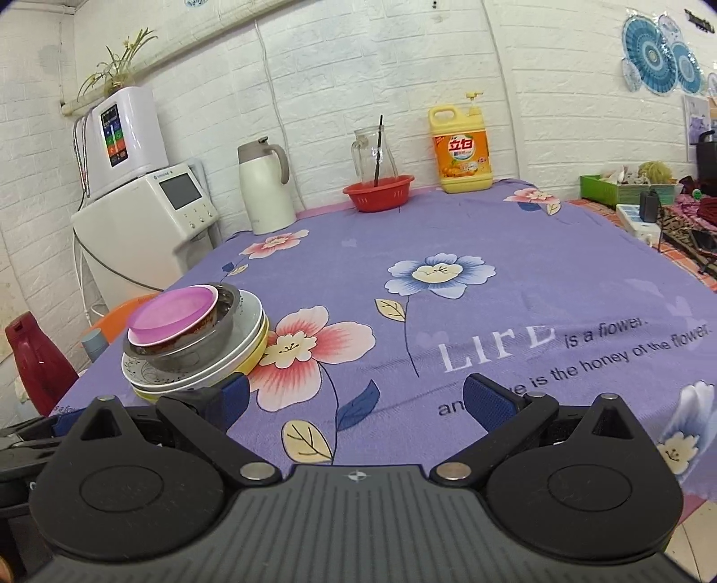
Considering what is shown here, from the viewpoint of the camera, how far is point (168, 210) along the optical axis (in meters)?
0.767

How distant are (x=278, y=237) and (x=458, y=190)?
0.473 m

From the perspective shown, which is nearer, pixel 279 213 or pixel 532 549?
pixel 532 549

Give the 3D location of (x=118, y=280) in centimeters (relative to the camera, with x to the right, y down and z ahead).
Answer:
(-76.0, -3.7, 86.4)

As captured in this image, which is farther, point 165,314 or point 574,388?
point 165,314

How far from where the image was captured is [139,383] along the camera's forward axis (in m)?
0.261

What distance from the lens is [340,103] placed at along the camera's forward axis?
2.754 feet

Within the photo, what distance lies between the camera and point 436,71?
775mm

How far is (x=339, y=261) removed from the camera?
53.7 centimetres

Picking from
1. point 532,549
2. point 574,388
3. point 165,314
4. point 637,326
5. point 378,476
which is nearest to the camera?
point 532,549

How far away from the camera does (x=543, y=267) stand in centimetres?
36.5

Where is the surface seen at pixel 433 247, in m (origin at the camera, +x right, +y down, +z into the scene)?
(0.116, -0.069, 0.507)

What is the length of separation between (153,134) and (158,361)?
2.762 ft

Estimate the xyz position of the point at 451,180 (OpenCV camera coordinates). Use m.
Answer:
(0.242, -0.290, 0.812)

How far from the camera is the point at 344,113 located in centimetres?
85.1

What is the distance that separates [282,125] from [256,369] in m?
0.801

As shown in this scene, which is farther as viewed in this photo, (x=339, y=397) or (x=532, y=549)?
(x=339, y=397)

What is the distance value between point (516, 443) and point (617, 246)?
451mm

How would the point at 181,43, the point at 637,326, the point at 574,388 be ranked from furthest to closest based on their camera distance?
the point at 181,43
the point at 637,326
the point at 574,388

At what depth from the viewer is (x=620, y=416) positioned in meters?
0.065

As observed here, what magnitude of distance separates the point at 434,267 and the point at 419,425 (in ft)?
0.859

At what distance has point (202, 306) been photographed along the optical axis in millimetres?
306

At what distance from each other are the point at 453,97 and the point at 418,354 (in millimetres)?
827
